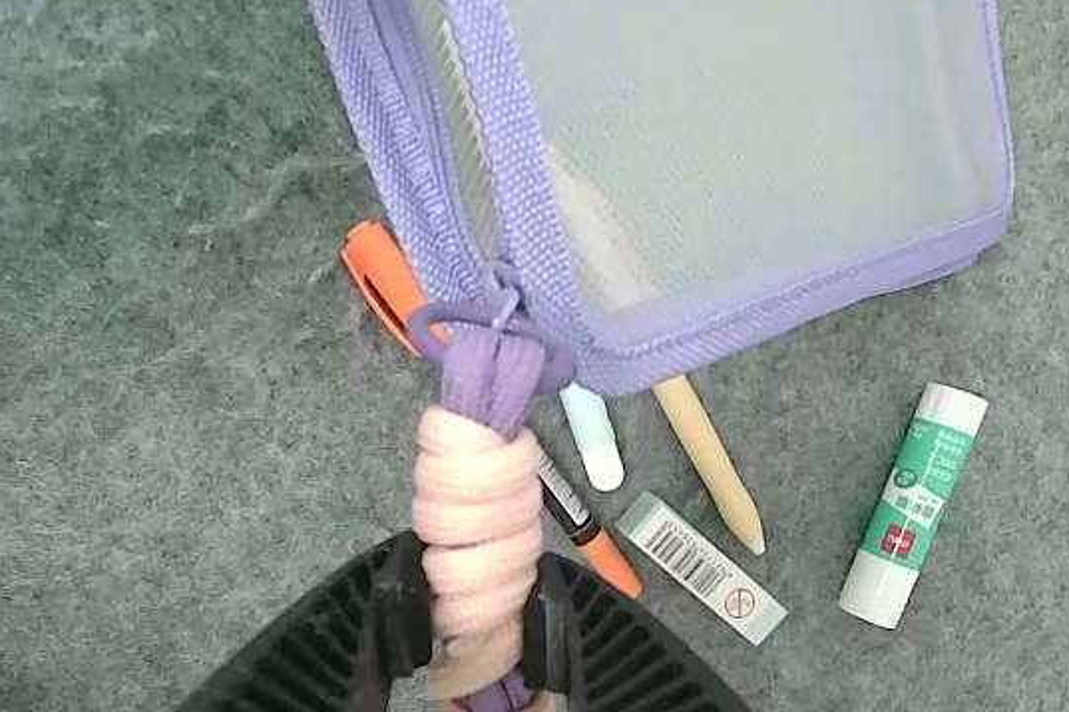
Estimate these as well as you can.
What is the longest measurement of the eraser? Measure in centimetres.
The real-world length of the eraser comes to approximately 6.1 cm.
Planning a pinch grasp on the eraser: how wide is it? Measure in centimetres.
The span of the eraser from edge to edge is 1.6 cm.
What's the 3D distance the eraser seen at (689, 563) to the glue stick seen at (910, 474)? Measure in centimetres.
The segment joining the eraser and the glue stick has a length of 8.2 cm.
